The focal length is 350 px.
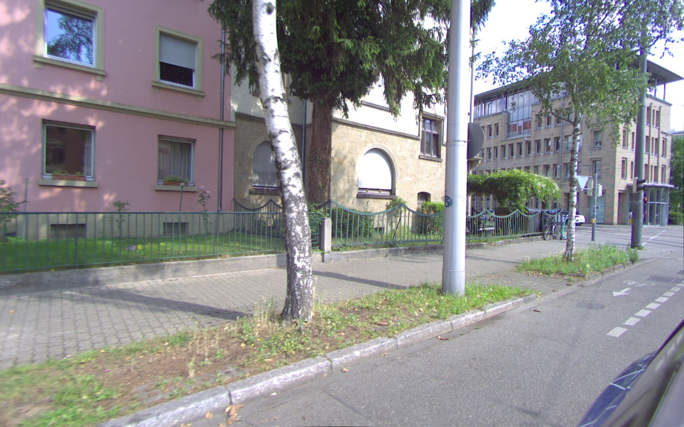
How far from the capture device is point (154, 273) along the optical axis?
6.00 metres

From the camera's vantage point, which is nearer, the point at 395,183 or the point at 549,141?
the point at 395,183

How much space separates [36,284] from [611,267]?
1217 cm

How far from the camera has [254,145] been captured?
44.3ft

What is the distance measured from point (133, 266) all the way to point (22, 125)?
6.74 metres

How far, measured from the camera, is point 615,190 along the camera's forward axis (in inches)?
1509

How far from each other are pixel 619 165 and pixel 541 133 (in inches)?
389

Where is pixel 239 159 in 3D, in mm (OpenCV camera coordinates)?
(-3656, -1798, 13159)

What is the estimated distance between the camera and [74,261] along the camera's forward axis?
5.92 metres

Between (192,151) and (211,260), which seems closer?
(211,260)

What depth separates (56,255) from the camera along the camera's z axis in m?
6.42

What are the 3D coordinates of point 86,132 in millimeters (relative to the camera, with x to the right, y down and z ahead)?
(-7403, -2177, 10443)

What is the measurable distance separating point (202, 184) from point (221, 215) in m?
6.16

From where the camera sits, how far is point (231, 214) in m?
6.86

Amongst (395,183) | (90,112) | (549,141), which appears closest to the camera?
(90,112)

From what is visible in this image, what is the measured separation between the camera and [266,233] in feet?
41.7

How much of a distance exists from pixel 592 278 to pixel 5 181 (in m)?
14.8

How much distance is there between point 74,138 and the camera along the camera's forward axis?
13966 mm

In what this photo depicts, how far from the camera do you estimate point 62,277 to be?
5.25m

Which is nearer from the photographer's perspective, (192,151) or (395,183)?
(192,151)

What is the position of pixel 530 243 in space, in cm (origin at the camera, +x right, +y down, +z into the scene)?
(792, 134, 1452)

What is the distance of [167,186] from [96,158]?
2.07 metres

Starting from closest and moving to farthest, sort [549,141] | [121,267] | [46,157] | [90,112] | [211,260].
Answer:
[121,267], [211,260], [90,112], [46,157], [549,141]
